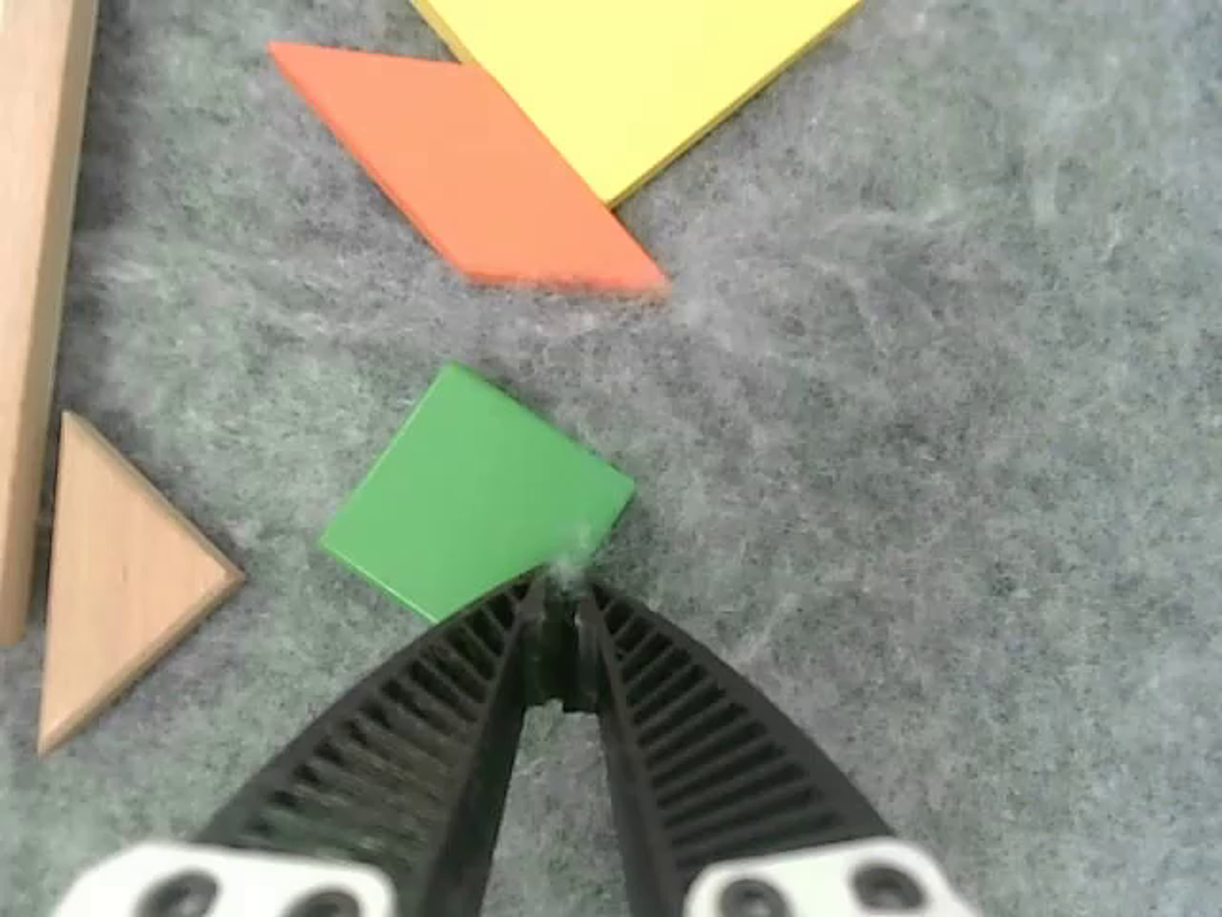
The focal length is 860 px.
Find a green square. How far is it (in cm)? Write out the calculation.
Location: (480, 493)
Opposite edges: (412, 609), (543, 421)
Apparent span = √((543 - 412)² + (609 - 421)²) = 229 px
Real span ≈ 3.5 cm
Distance = focal length · real span / apparent span = 860 · 3.5 / 229 = 13.1 cm
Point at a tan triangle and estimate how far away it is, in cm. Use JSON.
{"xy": [115, 575], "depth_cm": 12.7}
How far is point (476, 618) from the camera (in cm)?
11.2
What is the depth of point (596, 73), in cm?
14.9
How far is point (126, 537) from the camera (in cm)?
12.7
